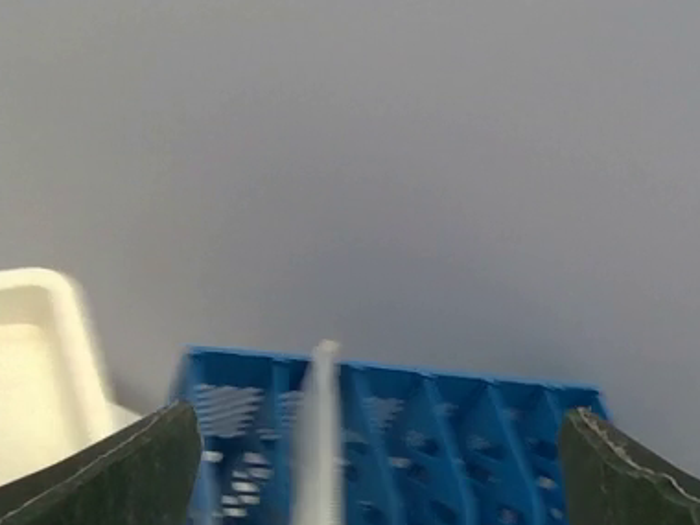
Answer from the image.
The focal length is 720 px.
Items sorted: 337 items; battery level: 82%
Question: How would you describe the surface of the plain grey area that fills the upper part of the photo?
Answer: It is smooth and unpatterned, with only soft variations in shading.

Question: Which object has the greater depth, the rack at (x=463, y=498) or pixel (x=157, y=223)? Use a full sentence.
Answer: Between the rack at (x=463, y=498) and pixel (x=157, y=223), the one lying at greater depth is pixel (x=157, y=223).

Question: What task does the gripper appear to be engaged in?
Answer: Placing or retrieving items at a rack

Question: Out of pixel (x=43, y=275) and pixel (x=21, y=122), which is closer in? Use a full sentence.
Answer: Comparing pixel (x=43, y=275) with pixel (x=21, y=122), the nearer to the camera is pixel (x=43, y=275).

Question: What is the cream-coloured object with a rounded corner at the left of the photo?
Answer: A plastic bin or tray

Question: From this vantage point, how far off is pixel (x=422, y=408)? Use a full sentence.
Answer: The distance between the lens and pixel (x=422, y=408) is 18.8 inches.

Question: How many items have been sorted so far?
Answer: A total of 337 items have been sorted so far.

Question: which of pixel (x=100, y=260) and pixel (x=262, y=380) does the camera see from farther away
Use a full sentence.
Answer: Between pixel (x=100, y=260) and pixel (x=262, y=380), the one lying at greater depth is pixel (x=100, y=260).

